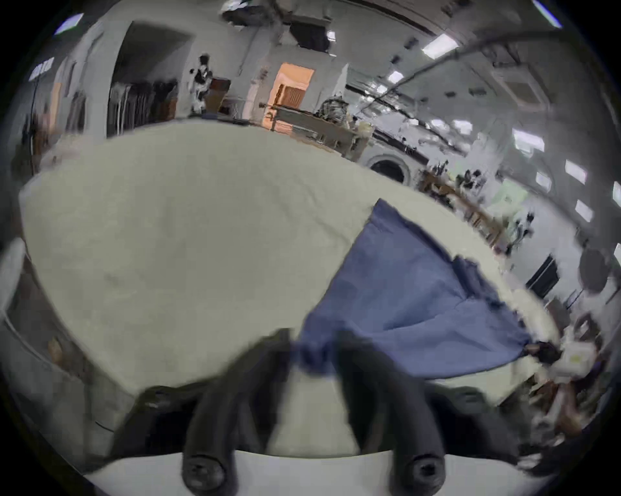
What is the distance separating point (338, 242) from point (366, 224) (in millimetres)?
110

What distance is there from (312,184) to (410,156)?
1.393 meters

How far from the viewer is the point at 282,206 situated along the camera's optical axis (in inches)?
12.45

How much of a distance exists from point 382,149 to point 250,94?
17.904 ft

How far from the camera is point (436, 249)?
40.9cm

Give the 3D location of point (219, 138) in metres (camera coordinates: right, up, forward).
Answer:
(-0.313, 0.380, 0.509)

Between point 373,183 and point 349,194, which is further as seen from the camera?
point 373,183

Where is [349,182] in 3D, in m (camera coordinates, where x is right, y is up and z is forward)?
(0.128, 0.217, 0.572)

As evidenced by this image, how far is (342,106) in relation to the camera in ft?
4.427

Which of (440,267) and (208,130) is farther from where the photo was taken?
(208,130)

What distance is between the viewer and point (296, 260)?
0.243 m

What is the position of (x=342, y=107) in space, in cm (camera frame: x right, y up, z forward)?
(28.5, 129.9, 135.1)

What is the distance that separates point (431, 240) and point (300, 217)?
0.352 metres

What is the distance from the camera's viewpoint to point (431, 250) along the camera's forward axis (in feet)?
1.312

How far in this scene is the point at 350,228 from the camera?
13.33 inches

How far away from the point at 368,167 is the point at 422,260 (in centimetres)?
136.7

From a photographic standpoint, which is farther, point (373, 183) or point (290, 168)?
point (373, 183)

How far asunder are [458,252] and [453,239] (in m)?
0.122

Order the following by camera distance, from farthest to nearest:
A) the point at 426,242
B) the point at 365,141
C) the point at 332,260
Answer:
the point at 365,141 → the point at 426,242 → the point at 332,260

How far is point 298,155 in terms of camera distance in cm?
62.4

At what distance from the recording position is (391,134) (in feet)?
4.169

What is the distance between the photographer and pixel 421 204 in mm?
797

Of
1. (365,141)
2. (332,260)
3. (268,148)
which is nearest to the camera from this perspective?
(332,260)
